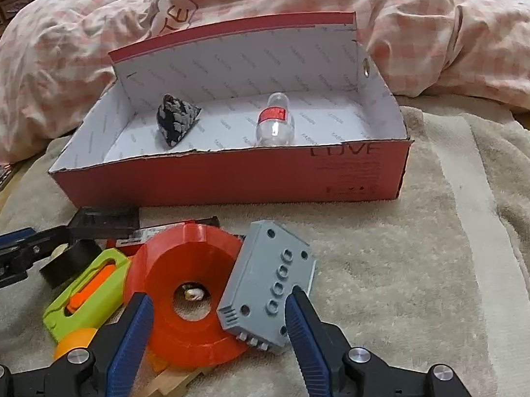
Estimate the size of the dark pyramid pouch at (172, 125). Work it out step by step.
Physical size ≈ 4.3 cm
Endpoints: (165, 141), (184, 101)
Apparent size = √((184 - 165)² + (141 - 101)²) = 44 px
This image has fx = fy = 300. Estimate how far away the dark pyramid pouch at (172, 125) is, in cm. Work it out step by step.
Depth = focal length × physical size / apparent size = 300 × 4.3 / 44 = 29.3 cm
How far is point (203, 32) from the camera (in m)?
0.264
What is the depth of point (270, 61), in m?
0.280
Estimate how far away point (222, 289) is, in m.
0.154
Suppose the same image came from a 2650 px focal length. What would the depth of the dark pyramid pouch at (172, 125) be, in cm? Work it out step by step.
Depth = focal length × physical size / apparent size = 2650 × 4.3 / 44 = 259.0 cm
